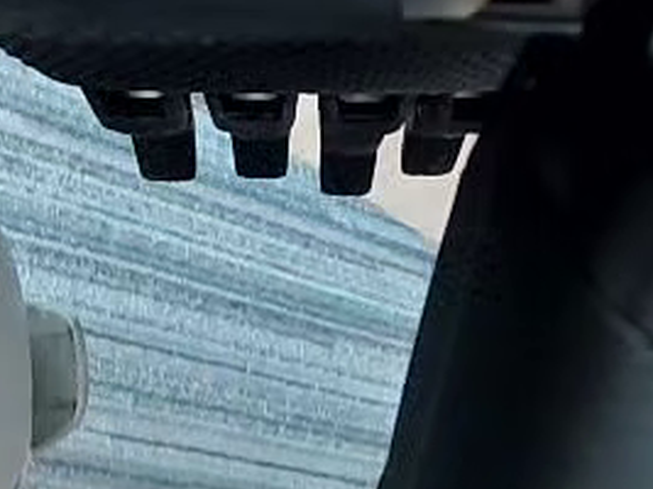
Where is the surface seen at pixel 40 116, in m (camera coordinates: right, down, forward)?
(-0.193, -0.086, 0.492)

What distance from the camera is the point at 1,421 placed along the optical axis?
10.7cm

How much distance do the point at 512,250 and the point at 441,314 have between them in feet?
0.041

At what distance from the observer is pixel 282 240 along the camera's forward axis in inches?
22.02

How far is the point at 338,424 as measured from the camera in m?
0.551

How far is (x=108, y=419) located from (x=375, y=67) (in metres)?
0.446

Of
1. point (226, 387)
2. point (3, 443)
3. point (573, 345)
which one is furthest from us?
point (226, 387)

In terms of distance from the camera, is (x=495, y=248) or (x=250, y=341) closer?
(x=495, y=248)

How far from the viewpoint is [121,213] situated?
1.655ft

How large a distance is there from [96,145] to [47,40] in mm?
460

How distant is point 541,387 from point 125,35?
45 millimetres

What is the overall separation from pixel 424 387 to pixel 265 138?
7.9 cm

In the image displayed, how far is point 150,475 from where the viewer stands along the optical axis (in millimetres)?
478

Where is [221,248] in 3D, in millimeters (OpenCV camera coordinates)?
(-78, 3, 534)

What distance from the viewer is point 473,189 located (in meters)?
0.058

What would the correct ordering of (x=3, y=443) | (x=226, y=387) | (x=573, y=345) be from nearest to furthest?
1. (x=573, y=345)
2. (x=3, y=443)
3. (x=226, y=387)

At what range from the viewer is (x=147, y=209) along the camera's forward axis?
0.514 meters

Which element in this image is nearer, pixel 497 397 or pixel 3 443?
pixel 497 397

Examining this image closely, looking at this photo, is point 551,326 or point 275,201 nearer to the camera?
point 551,326

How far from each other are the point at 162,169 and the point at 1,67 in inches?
15.65

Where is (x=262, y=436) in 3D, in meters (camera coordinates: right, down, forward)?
(-0.046, 0.140, 0.520)

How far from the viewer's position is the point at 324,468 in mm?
538

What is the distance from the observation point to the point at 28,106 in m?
0.490
